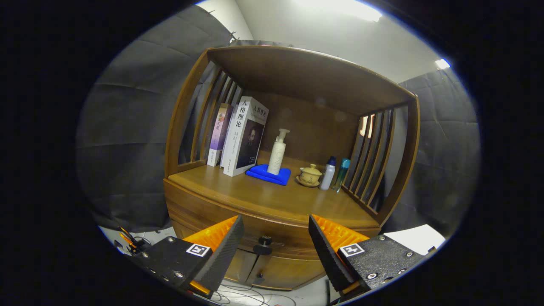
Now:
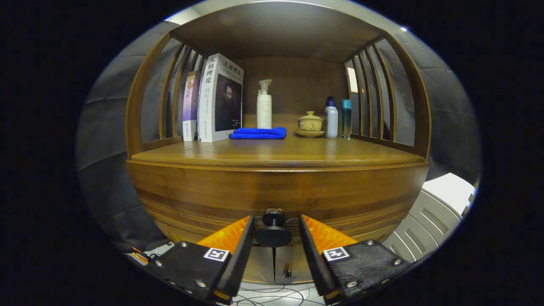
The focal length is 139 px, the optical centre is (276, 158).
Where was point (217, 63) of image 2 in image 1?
[248, 107]
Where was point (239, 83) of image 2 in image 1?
[262, 124]
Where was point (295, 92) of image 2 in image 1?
[308, 139]
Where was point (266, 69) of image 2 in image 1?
[289, 110]
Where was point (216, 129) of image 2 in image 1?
[237, 166]
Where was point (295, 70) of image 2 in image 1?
[314, 118]
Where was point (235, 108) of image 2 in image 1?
[254, 147]
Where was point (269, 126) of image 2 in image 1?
[277, 170]
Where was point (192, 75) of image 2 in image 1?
[224, 108]
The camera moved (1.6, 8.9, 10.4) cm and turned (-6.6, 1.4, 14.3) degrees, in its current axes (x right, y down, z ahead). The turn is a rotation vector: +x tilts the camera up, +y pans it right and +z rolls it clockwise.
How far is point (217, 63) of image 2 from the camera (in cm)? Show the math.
Match in image 1: (248, 107)
Lens distortion: too large to triangulate
Estimated depth ≈ 23.2 cm
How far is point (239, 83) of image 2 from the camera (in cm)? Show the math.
Match in image 1: (262, 124)
Lens distortion: too large to triangulate
Estimated depth ≈ 36.3 cm
